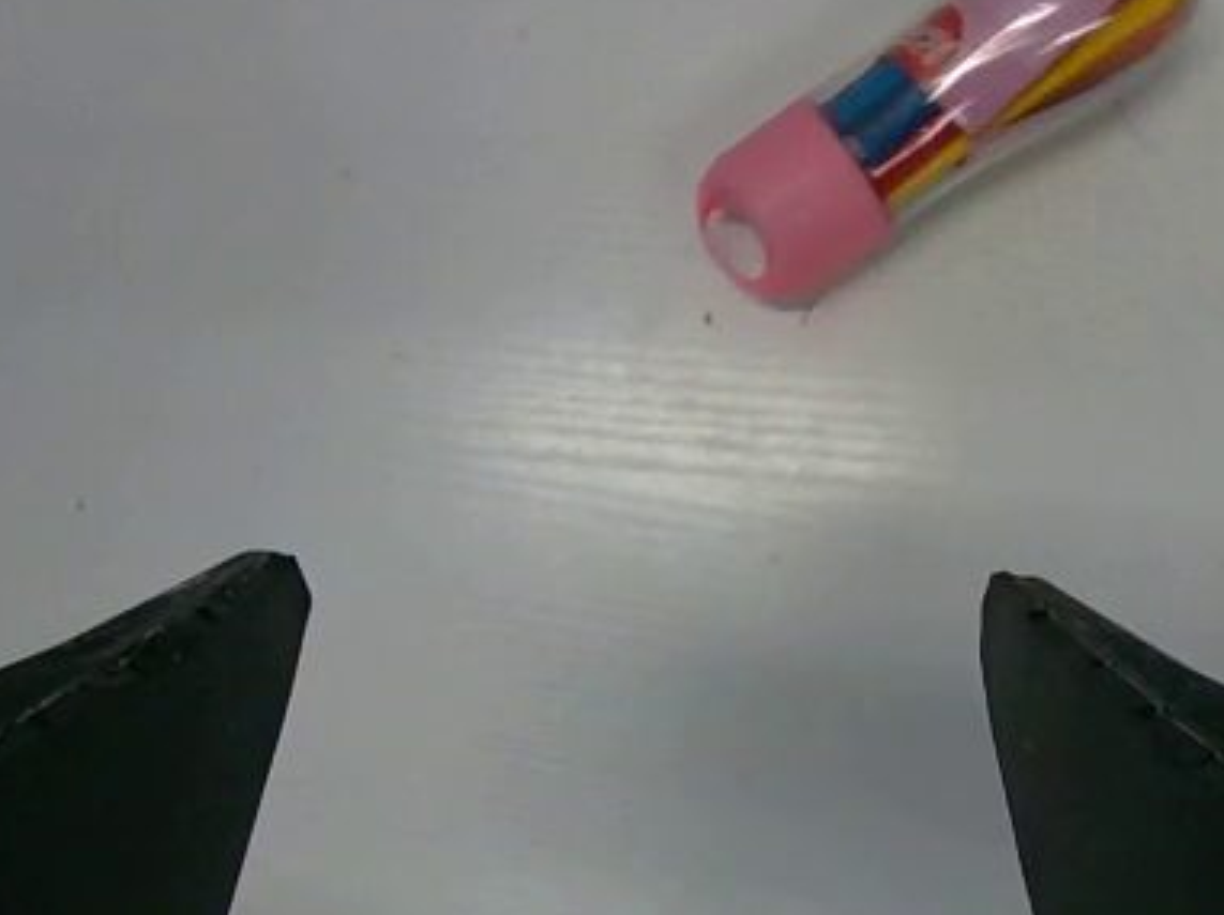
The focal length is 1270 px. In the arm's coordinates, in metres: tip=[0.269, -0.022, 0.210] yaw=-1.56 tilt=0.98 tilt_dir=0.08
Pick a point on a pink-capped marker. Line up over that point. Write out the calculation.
Pink-capped marker: at (1064, 20)
Going straight down, the gripper lands at: (739, 584)
Offset right in the image ≈ 0.081 m
Offset up in the image ≈ 0.136 m
Image right, in the arm's axes = (cos(yaw), sin(yaw)) = (cos(-1.56), sin(-1.56)) = (0.011, -1.000)
Image up, in the arm's axes = (-sin(yaw), cos(yaw)) = (1.000, 0.011)
Move = offset right × image right + offset up × image up = 0.081 × (0.011, -1.000) + 0.136 × (1.000, 0.011) = (0.137, -0.080) m
Goal = tip + move = (0.269, -0.022) + (0.137, -0.080) = (0.406, -0.102) m
Distance to move = √(0.137² + (-0.080)²) = 0.159 m
Lined up before the move (within 0.02 m)? 0.159 ≥ 0.02, so no
